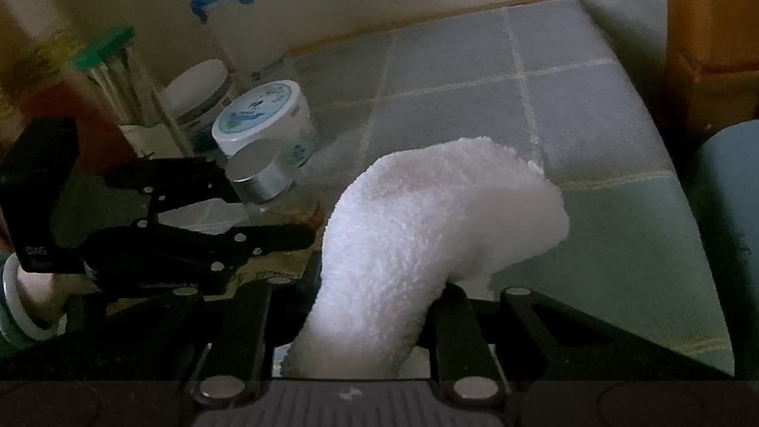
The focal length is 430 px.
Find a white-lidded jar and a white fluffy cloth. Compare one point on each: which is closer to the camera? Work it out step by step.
White-lidded jar: at (270, 111), depth ≈ 38.6 cm
White fluffy cloth: at (437, 215), depth ≈ 10.2 cm
Compare the depths: 10.2 < 38.6
Closer: white fluffy cloth
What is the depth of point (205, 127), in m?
0.462
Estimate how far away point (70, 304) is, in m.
0.248
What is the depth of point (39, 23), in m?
0.449
